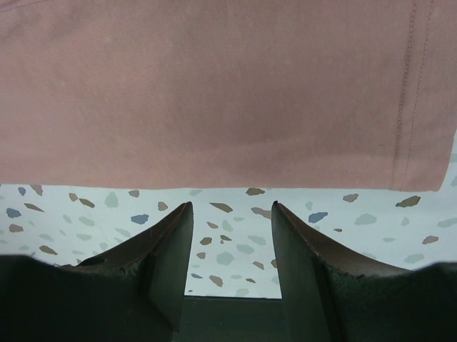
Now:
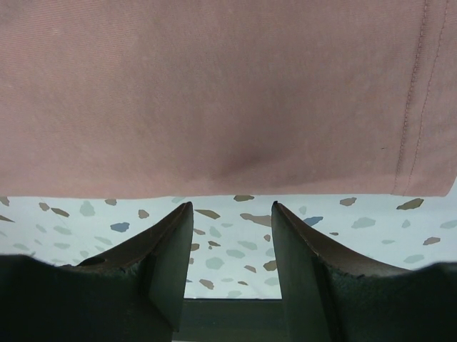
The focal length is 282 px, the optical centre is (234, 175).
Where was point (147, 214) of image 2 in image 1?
[166, 207]
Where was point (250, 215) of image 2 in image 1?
[260, 209]
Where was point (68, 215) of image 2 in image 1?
[93, 206]
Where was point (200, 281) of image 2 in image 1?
[210, 277]
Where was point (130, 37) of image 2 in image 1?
[167, 44]
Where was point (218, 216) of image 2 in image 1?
[231, 209]
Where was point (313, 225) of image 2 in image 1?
[317, 222]
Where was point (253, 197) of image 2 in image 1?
[263, 191]
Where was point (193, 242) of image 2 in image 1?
[206, 236]
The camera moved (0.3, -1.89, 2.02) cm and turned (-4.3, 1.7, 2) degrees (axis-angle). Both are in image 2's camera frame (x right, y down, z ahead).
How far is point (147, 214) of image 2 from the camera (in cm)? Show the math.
In image 1: (166, 207)
Lens distortion: small
With the camera's turn undone = (166, 207) rotated by (4.3, -1.7, -2) degrees = (158, 188)
Disparity in y = 188 - 214 = -26 px
Pixels from centre = 188 - 175 = 13 px
Depth = (focal length * move down - pixels from centre * move ahead) / disparity = (282 * (-1.89) - 13 * 2.02) / (-26) = (-532.98 - 26.26) / (-26) = -559.24 / (-26) = 21.5 cm
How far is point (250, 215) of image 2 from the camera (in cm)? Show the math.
In image 1: (260, 209)
Lens distortion: small
With the camera's turn undone = (260, 209) rotated by (4.3, -1.7, -2) degrees = (252, 187)
Disparity in y = 187 - 215 = -28 px
Pixels from centre = 187 - 175 = 12 px
Depth = (focal length * move down - pixels from centre * move ahead) / disparity = (282 * (-1.89) - 12 * 2.02) / (-28) = (-532.98 - 24.24) / (-28) = -557.22 / (-28) = 19.9 cm
